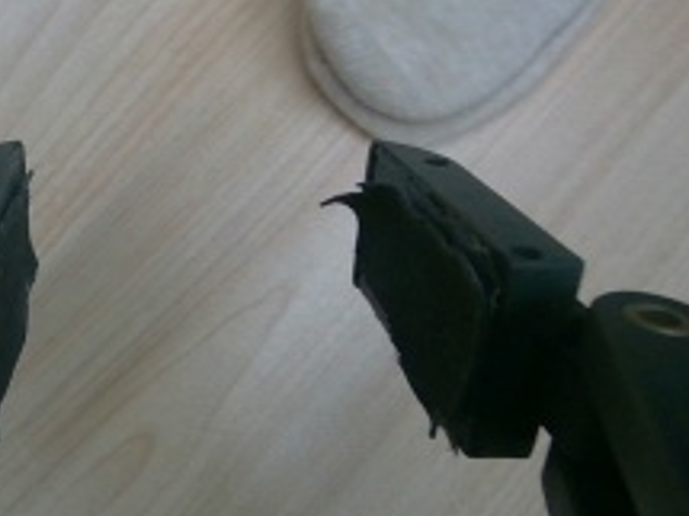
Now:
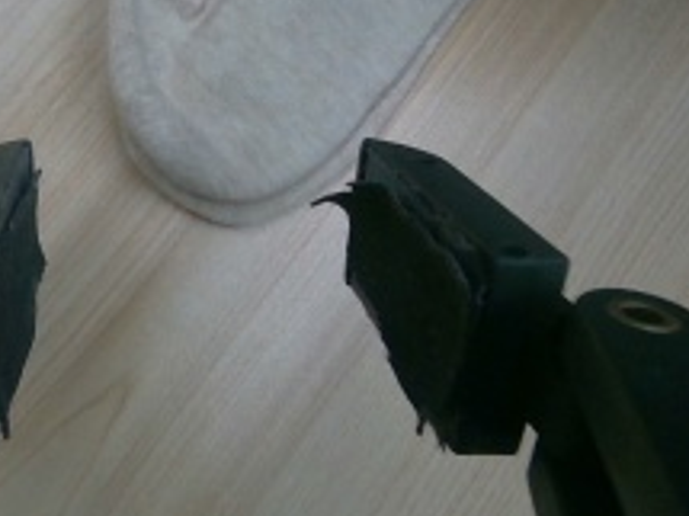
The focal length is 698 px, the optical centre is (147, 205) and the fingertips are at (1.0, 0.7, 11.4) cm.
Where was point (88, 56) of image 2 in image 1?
out of view
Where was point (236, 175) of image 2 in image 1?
[416, 93]
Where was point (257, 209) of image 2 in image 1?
[427, 133]
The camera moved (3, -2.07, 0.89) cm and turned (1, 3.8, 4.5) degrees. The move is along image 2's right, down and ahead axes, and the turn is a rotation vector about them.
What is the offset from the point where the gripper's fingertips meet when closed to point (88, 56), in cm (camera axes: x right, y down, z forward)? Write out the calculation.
Match in image 1: out of view, so can't triangulate
Depth ≈ 17.0 cm
Right of the camera = (x - centre x) * depth / focal length = (88 - 147) * 17.0 / 698 = -1.4 cm
Down from the camera = (y - centre y) * depth / focal length = (56 - 205) * 17.0 / 698 = -3.6 cm
Offset = (right, down, depth) - fingertips = (-1.4, -3.6, 17.0) - (1.0, 0.7, 11.4) = (-2.4, -4.3, 5.6) cm
Would the fingertips close on that exact spot? no
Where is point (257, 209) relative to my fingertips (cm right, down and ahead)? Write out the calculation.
Match in image 1: (427, 133)
Lens distortion: small
Corrected for the turn = (427, 133) rotated by (-1, -3.8, -4.5) degrees = (368, 127)
Parallax in x = 368 - 257 = 111 px
Pixels from centre = 368 - 147 = 221 px
Depth = (focal length * move right - pixels from centre * move ahead) / parallax = (698 * 3 - 221 * 0.89) / 111 = (2094 - 196.69) / 111 = 1897.31 / 111 = 17.1 cm
Right of the camera = (x - centre x) * depth / focal length = (257 - 147) * 17.1 / 698 = 2.7 cm
Down from the camera = (y - centre y) * depth / focal length = (209 - 205) * 17.1 / 698 = 0.1 cm
Offset = (right, down, depth) - fingertips = (2.7, 0.1, 17.1) - (1.0, 0.7, 11.4) = (1.7, -0.6, 5.7) cm
Would the fingertips close on that exact spot? no
